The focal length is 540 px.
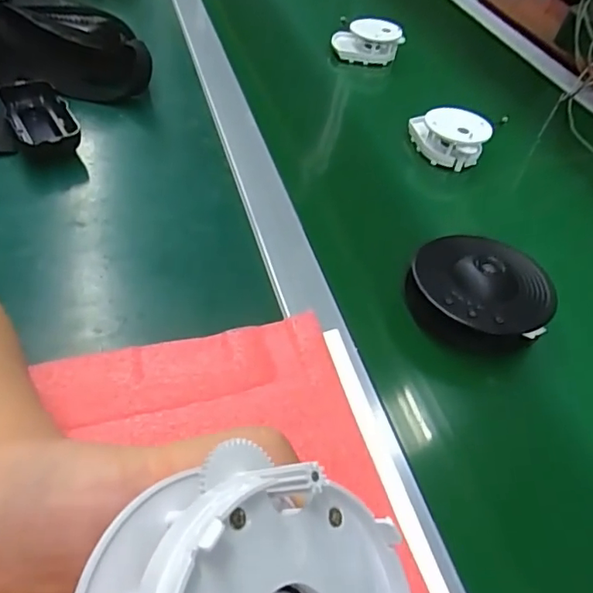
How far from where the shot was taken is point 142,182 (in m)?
0.476

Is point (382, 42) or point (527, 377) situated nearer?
point (382, 42)

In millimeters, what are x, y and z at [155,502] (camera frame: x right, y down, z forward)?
(-30, 43, 111)

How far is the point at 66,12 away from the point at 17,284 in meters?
0.360

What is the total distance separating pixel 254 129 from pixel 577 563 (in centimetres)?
79.2

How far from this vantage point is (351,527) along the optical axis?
11.2 cm

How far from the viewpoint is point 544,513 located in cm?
89.2

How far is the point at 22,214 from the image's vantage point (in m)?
0.421

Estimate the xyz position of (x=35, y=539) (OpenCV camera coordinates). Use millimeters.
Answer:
(-63, 59, 126)

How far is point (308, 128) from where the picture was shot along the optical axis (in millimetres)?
1319

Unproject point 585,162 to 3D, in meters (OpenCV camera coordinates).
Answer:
(0.395, -0.184, 0.784)

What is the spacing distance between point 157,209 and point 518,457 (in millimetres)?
775

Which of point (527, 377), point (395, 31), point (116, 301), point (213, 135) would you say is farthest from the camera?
point (527, 377)

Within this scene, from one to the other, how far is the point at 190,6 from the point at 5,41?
0.360 m

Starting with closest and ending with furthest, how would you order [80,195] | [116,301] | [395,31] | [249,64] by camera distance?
1. [116,301]
2. [80,195]
3. [395,31]
4. [249,64]

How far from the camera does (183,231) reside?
42.9cm

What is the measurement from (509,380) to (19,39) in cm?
89.2

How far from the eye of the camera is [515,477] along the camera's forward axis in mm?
929

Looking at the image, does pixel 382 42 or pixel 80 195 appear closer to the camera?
pixel 80 195

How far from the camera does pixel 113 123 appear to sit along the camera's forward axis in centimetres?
53.7

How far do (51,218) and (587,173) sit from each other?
717 mm

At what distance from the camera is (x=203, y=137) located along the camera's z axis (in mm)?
521

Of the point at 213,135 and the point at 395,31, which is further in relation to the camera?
the point at 395,31
